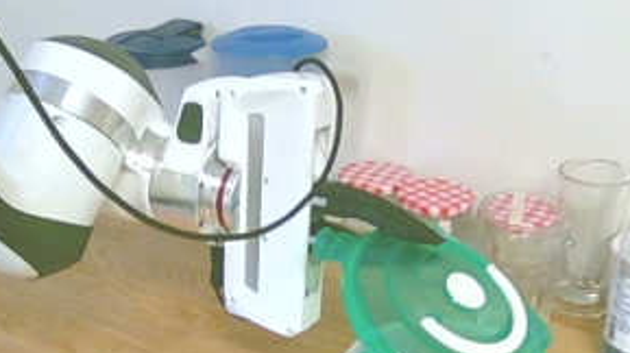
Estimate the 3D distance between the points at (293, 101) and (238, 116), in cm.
4.8
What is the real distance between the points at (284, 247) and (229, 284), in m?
0.07
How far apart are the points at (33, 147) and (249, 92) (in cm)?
15.2
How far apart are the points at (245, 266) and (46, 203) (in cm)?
16.3
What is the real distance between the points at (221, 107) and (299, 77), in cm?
6.1
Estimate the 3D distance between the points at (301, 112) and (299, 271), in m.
0.12
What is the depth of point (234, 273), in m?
0.68
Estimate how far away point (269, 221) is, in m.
0.65
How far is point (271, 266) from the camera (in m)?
0.66
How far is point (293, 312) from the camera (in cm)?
66.7
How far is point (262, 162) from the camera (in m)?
0.63
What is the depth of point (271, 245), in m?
0.65
